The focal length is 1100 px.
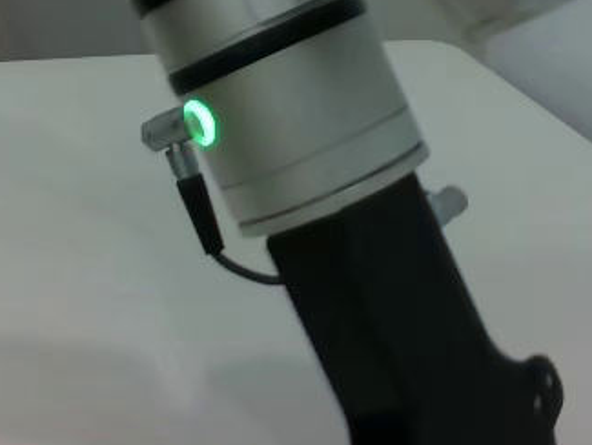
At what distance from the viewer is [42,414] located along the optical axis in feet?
1.409

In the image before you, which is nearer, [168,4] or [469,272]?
[168,4]

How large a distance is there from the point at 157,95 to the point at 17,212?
17.0 cm

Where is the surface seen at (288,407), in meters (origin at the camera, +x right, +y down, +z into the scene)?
(-0.003, 0.074, 0.450)

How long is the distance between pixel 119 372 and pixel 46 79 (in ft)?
0.996

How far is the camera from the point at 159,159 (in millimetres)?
622

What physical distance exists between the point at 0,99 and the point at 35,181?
107mm

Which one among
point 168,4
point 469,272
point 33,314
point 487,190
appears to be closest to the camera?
point 168,4

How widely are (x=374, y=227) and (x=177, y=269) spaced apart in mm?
259

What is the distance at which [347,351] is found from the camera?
29.1 cm

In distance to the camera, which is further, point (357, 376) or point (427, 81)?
point (427, 81)

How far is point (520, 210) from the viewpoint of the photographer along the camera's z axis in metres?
0.618

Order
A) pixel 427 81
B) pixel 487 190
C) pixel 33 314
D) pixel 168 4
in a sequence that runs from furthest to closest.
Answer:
1. pixel 427 81
2. pixel 487 190
3. pixel 33 314
4. pixel 168 4

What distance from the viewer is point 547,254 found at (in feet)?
1.899

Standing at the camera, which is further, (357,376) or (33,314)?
(33,314)

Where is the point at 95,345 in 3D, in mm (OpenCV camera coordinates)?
(-84, 52, 469)

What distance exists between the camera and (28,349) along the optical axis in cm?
46.2

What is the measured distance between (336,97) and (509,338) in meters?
0.264

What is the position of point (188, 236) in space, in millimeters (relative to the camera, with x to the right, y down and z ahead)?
(-54, 7, 554)

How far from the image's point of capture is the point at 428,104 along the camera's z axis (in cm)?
73.4

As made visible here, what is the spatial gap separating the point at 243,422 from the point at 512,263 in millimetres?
192

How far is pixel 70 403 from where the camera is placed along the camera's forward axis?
0.436 m

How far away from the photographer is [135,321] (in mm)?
487
